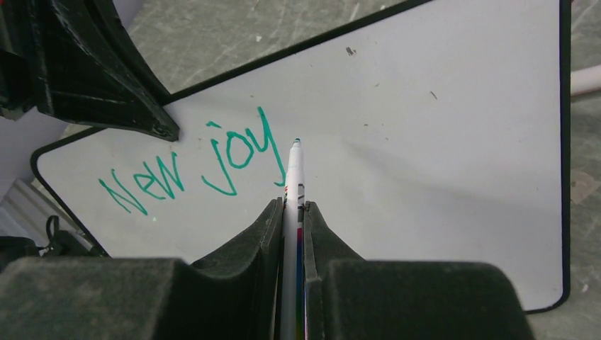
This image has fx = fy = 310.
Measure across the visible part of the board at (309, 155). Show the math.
Physical span ~ 42.6 cm
Opposite edges: (33, 155), (568, 155)
Apparent span = 568 - 33 = 535 px
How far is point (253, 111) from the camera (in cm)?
22.6
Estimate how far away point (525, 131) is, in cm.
21.1
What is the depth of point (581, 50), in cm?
35.9
